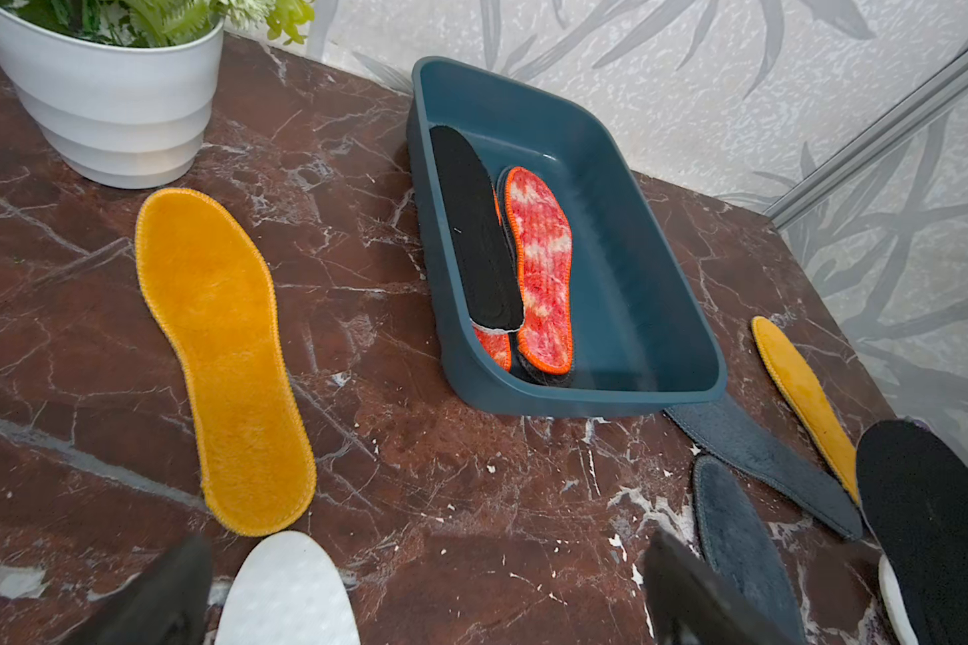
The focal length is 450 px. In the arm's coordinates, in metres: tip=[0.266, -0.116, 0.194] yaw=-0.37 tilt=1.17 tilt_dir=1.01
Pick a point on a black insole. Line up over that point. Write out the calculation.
Black insole: pixel (485, 264)
Spot straight below the gripper: (291, 625)
Offset right in the image ≈ 0.112 m
Offset up in the image ≈ 0.241 m
Image right, in the arm's axes = (cos(yaw), sin(yaw)) = (cos(-0.37), sin(-0.37)) = (0.932, -0.362)
Image up, in the arm's axes = (-sin(yaw), cos(yaw)) = (0.362, 0.932)
Move = offset right * image right + offset up * image up = 0.112 * (0.932, -0.362) + 0.241 * (0.362, 0.932) = (0.192, 0.184) m
Goal = tip + move = (0.266, -0.116) + (0.192, 0.184) = (0.458, 0.068) m
Length of the move = sqrt(0.192^2 + 0.184^2) = 0.266 m
Lined up before the move (within 0.02 m)? 0.266 >= 0.02, so no
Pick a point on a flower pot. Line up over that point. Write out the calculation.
Flower pot: pixel (118, 106)
Spot straight below the gripper: (291, 625)
Offset right in the image ≈ -0.154 m
Offset up in the image ≈ 0.226 m
Image right, in the arm's axes = (cos(yaw), sin(yaw)) = (cos(-0.37), sin(-0.37)) = (0.932, -0.362)
Image up, in the arm's axes = (-sin(yaw), cos(yaw)) = (0.362, 0.932)
Move = offset right * image right + offset up * image up = -0.154 * (0.932, -0.362) + 0.226 * (0.362, 0.932) = (-0.062, 0.266) m
Goal = tip + move = (0.266, -0.116) + (-0.062, 0.266) = (0.204, 0.150) m
Length of the move = sqrt((-0.062)^2 + 0.266^2) = 0.273 m
Lined up before the move (within 0.02 m)? 0.273 >= 0.02, so no
